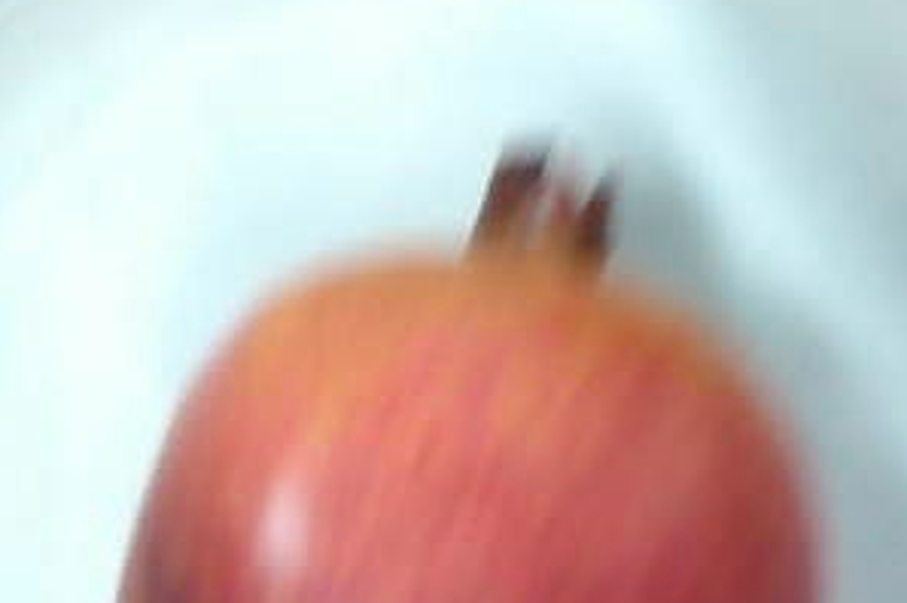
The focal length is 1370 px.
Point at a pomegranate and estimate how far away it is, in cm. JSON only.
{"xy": [467, 595], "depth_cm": 12.2}
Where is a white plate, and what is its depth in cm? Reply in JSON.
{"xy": [269, 53], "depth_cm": 21.6}
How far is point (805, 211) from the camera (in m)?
0.204
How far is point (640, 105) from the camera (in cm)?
20.9
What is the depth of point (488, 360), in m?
0.133
